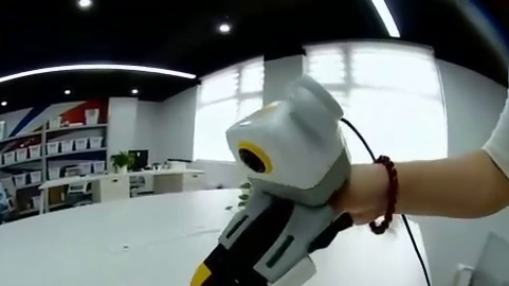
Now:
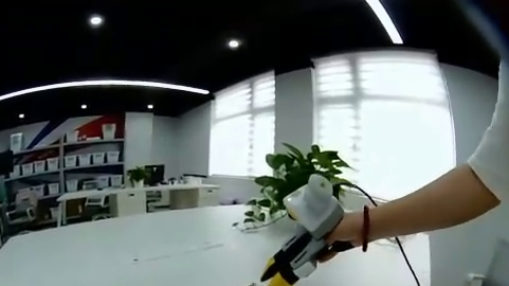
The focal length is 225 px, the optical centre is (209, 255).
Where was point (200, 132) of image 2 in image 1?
[185, 117]
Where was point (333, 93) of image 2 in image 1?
[324, 81]
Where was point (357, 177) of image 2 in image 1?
hidden
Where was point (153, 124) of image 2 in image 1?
[138, 109]
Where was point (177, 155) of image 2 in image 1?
[161, 140]
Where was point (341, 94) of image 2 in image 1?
[332, 82]
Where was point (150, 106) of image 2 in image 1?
[135, 91]
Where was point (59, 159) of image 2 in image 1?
[42, 146]
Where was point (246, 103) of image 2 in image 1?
[233, 88]
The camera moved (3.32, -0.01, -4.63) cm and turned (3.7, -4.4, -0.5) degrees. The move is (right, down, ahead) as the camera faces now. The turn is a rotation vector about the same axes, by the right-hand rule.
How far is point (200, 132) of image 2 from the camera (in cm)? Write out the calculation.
In image 1: (185, 117)
Lens distortion: too large to triangulate
Depth ≈ 447.3 cm
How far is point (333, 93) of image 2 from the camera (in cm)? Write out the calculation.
In image 1: (324, 81)
Lens distortion: too large to triangulate
Depth ≈ 189.3 cm
